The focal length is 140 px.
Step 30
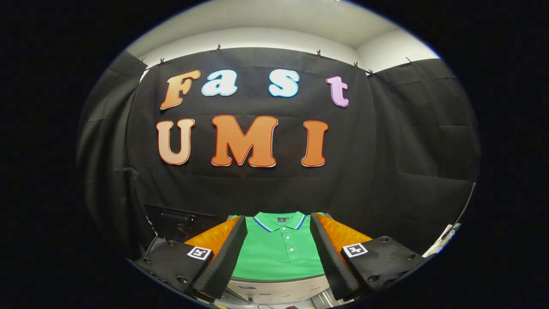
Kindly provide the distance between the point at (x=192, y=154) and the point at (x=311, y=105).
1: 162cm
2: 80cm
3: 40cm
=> 2
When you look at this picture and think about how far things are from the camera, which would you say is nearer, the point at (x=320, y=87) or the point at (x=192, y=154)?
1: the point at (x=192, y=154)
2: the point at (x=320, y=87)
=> 1
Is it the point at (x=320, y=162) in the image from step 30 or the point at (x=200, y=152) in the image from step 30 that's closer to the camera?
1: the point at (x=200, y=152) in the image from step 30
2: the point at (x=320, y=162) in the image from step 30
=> 1
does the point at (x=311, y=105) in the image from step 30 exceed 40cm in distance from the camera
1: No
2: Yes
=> 2
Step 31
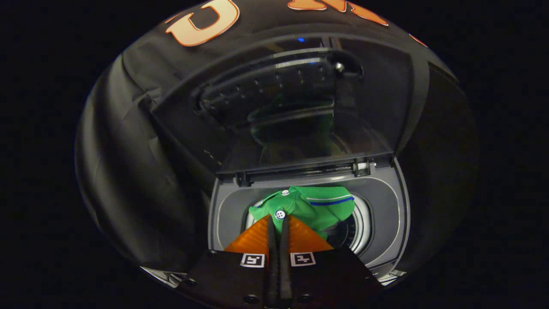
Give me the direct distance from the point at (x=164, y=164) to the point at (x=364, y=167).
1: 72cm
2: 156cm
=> 1
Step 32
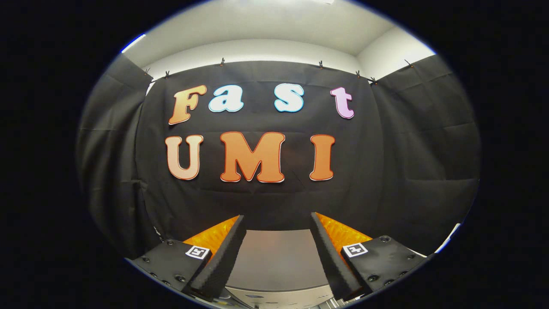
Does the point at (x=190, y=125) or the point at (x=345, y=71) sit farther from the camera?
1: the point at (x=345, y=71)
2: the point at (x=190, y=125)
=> 1
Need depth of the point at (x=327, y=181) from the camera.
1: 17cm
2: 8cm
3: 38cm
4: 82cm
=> 4
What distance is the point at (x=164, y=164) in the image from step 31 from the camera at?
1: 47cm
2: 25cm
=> 1
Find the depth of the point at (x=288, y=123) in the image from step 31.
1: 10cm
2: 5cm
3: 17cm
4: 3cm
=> 3
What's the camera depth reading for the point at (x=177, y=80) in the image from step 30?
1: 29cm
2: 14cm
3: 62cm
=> 3
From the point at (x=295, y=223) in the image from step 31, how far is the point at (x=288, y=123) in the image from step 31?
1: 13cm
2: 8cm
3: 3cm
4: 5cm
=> 1
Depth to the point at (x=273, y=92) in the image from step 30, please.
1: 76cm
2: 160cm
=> 1
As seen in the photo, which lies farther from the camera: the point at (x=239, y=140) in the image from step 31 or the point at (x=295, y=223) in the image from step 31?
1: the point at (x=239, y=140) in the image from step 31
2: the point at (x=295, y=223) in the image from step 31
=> 1
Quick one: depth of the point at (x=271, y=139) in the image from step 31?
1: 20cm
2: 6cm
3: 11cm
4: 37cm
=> 1
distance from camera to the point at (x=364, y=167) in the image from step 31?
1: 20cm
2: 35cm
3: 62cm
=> 1
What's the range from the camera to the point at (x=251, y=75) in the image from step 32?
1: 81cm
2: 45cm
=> 1
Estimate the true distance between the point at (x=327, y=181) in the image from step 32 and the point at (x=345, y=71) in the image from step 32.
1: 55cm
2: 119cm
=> 2
